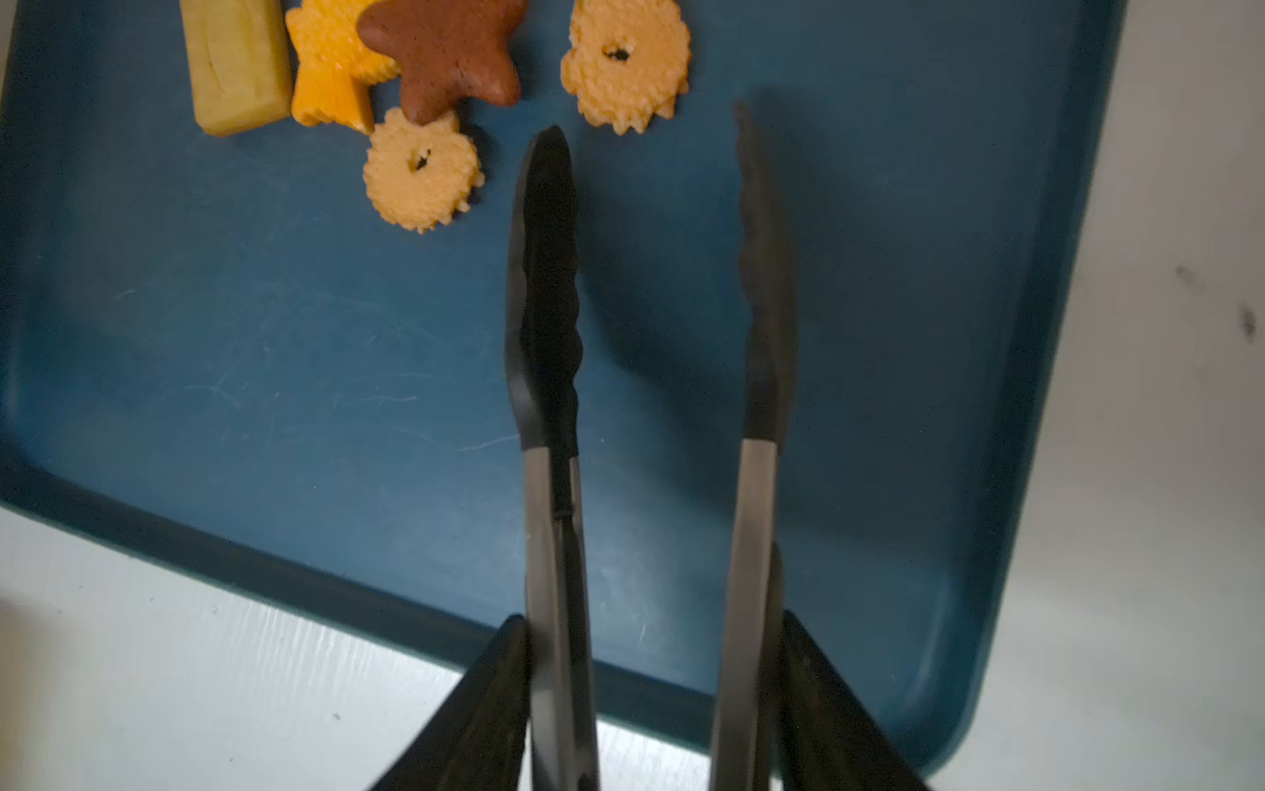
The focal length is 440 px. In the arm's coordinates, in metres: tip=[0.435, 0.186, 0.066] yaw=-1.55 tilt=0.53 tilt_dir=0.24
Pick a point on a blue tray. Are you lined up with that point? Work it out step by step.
Blue tray: at (274, 341)
Spot straight below the gripper: (663, 564)
Gap right in the image ~ -0.144 m
Gap up in the image ~ 0.070 m
Image right, in the arm's axes = (cos(yaw), sin(yaw)) = (cos(-1.55), sin(-1.55)) = (0.021, -1.000)
Image up, in the arm's axes = (-sin(yaw), cos(yaw)) = (1.000, 0.021)
Move = gap right * image right + gap up * image up = -0.144 * (0.021, -1.000) + 0.070 * (1.000, 0.021) = (0.067, 0.145) m
Target = tip + move = (0.435, 0.186) + (0.067, 0.145) = (0.502, 0.331) m
Length of the move = sqrt(0.067**2 + 0.145**2) = 0.160 m
Lined up (within 0.02 m)? 0.160 >= 0.02, so no
